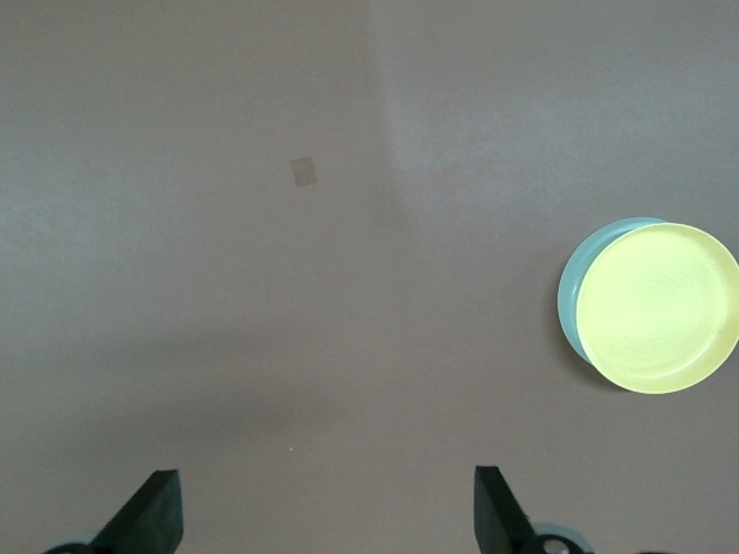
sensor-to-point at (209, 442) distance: 58 centimeters
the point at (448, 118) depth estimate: 55 centimeters
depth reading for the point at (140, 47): 53 centimeters
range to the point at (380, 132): 55 centimeters
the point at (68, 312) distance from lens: 56 centimeters
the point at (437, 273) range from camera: 56 centimeters
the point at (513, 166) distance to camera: 55 centimeters
